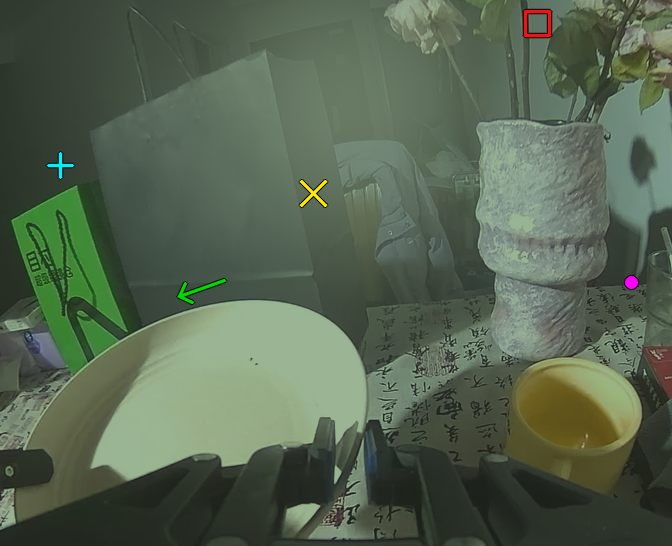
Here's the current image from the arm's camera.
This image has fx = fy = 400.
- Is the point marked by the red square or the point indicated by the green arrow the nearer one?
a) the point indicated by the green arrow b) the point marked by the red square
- a)
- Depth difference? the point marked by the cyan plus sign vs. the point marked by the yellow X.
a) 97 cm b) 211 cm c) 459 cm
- b)
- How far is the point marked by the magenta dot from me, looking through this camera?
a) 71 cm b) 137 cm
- a)
